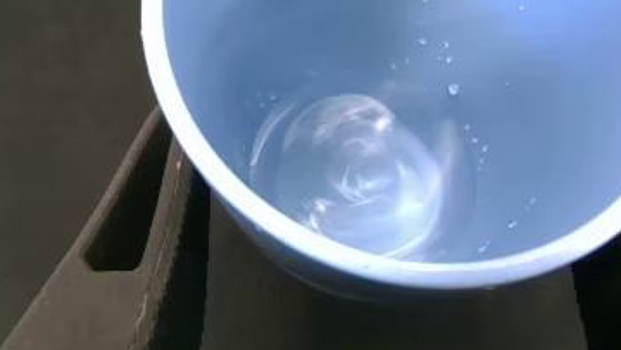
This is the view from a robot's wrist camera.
From where this photo was taken, how far away is the surface at 92,116?

About 8.6 inches.

From where this photo was taken, how far away is the surface at 326,254?

About 2.5 inches.

From where this photo was taken, how far away is the surface at 26,142?

About 8.4 inches.

From where this photo was taken, how far away is the surface at 62,143?

About 8.4 inches.

From where this photo was taken, how far away is the surface at 313,18?

About 5.3 inches.

From where this photo was taken, how far away is the surface at 589,123?

About 3.9 inches.

Give me the direct distance from the surface at 26,142 to the surface at 326,254.

That's roughly 7.3 inches.

Looking at this photo, what's the depth of the surface at 518,9?

Maybe 4.5 inches.

